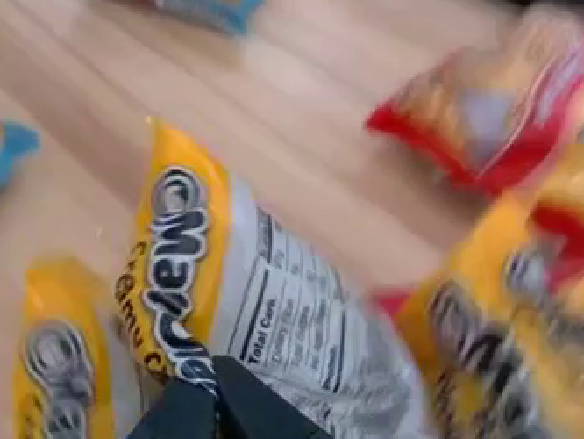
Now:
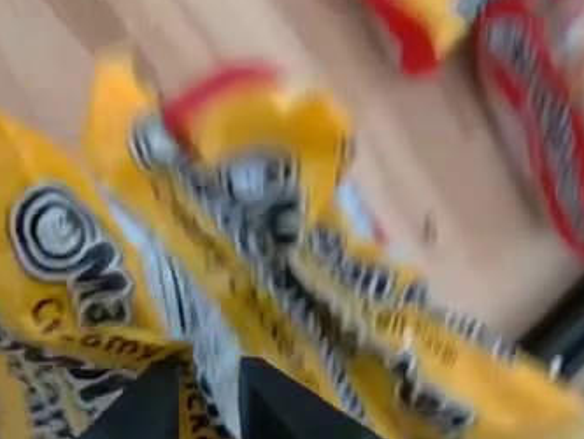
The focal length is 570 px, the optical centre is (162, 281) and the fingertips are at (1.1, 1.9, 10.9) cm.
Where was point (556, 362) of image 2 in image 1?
out of view
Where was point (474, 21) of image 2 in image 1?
out of view
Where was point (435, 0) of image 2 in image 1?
[576, 194]
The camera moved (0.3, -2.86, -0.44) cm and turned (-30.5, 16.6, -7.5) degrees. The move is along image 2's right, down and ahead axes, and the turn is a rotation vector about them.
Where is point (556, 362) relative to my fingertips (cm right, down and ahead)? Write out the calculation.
Same point in image 1: out of view, so can't triangulate
Estimated depth ≈ 25.2 cm
Right of the camera ≈ 17.7 cm
Down from the camera ≈ 3.6 cm
Offset = (right, down, depth) − fingertips = (17.7, 3.6, 25.2) − (1.1, 1.9, 10.9) = (16.6, 1.7, 14.3) cm
Between the fingers? no
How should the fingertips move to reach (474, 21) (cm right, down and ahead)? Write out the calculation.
Same point in image 1: out of view, so can't triangulate
Estimated depth ≈ 23.5 cm
Right of the camera ≈ 13.0 cm
Down from the camera ≈ -10.8 cm
Offset = (right, down, depth) − fingertips = (13.0, -10.8, 23.5) − (1.1, 1.9, 10.9) = (11.9, -12.7, 12.6) cm
Between the fingers? no
